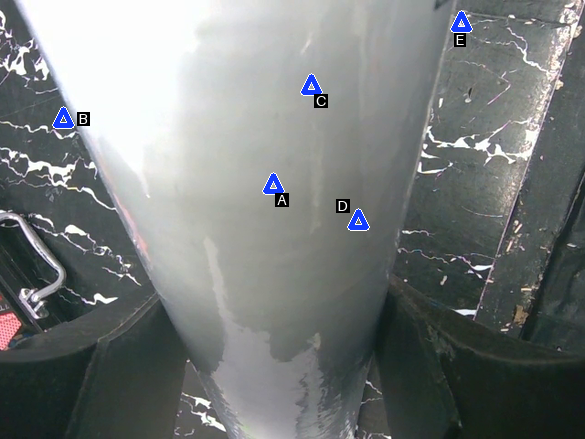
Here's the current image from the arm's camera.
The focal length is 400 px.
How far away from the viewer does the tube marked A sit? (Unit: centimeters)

5.8cm

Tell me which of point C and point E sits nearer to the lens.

point C

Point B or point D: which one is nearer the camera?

point D

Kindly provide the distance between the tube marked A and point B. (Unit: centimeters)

39.8cm

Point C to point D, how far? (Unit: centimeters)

2.6cm

